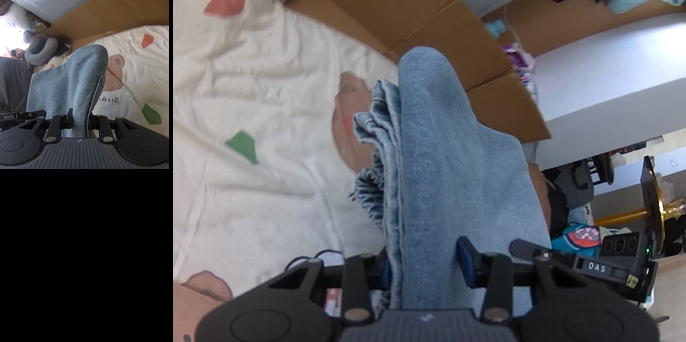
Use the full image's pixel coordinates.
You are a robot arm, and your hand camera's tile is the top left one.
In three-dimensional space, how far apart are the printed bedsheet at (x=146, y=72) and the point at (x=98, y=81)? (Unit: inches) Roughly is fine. About 10 inches.
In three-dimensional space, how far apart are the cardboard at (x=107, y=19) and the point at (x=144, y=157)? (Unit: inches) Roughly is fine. About 20 inches.
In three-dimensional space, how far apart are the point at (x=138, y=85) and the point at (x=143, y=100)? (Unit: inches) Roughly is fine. About 2 inches.
